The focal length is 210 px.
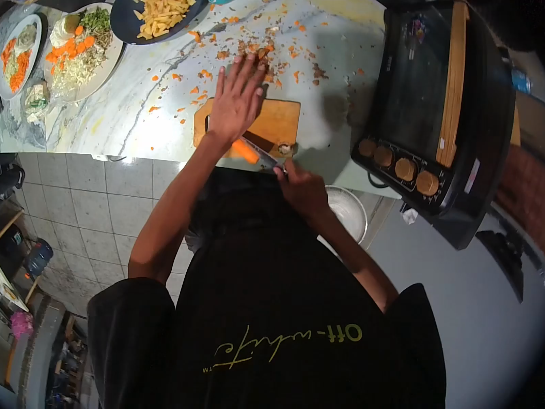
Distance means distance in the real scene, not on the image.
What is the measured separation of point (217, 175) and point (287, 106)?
0.284 m

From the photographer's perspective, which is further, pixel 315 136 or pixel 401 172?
pixel 315 136

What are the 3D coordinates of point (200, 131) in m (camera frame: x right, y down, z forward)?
(-0.151, -0.157, 0.407)

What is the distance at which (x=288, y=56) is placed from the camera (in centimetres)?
37.9

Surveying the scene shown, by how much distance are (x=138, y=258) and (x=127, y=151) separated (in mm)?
311

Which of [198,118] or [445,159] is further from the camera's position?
[198,118]

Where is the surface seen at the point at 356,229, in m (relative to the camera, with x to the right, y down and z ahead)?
(0.569, 0.169, 1.323)

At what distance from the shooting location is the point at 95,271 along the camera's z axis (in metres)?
1.600

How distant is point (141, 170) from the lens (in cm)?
125.9

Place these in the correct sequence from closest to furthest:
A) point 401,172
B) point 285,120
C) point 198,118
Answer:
point 401,172, point 198,118, point 285,120

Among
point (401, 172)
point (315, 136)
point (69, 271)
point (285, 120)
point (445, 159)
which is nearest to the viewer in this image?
point (445, 159)

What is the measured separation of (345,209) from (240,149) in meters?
1.139

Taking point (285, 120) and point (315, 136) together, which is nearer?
point (285, 120)

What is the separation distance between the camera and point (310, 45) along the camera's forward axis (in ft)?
1.227

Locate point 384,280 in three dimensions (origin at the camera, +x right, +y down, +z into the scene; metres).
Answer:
(0.222, 0.148, 0.350)

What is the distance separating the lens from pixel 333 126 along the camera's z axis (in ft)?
1.609

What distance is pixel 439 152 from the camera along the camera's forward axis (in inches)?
10.55

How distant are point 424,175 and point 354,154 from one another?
25.2 cm

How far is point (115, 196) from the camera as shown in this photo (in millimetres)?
1289

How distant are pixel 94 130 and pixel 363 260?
0.660 metres

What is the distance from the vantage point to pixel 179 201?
0.275 metres

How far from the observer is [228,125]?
0.357 meters

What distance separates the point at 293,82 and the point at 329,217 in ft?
1.002
